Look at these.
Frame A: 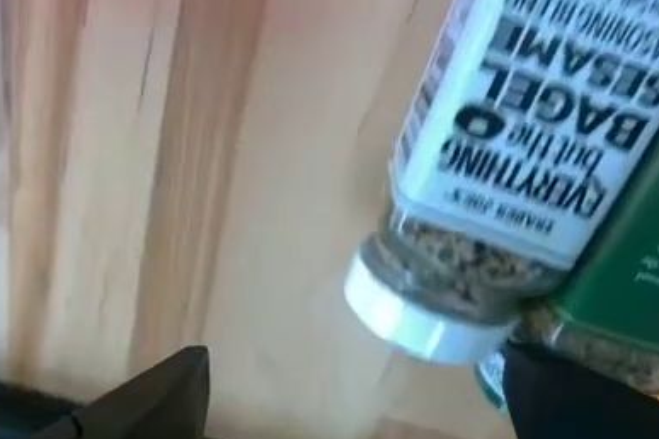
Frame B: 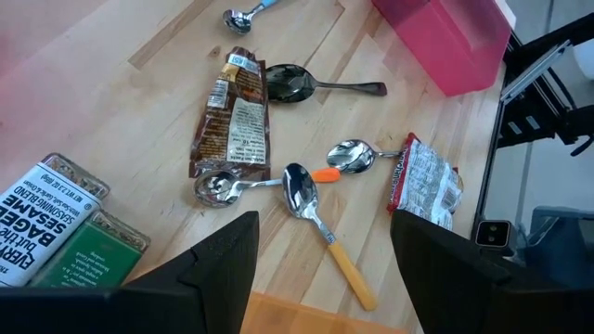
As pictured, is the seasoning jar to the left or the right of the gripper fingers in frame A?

right

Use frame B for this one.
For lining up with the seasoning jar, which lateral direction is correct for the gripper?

left

